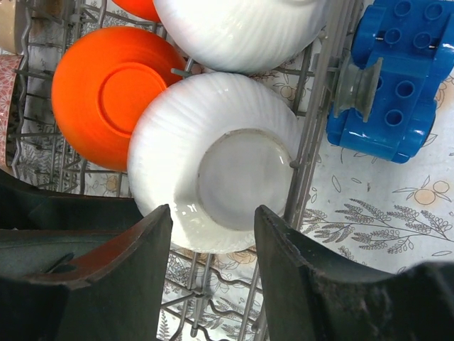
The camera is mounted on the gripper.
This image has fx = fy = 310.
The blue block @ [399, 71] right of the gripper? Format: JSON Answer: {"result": true}
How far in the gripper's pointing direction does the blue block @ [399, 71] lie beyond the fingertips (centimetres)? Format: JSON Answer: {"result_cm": 7.4}
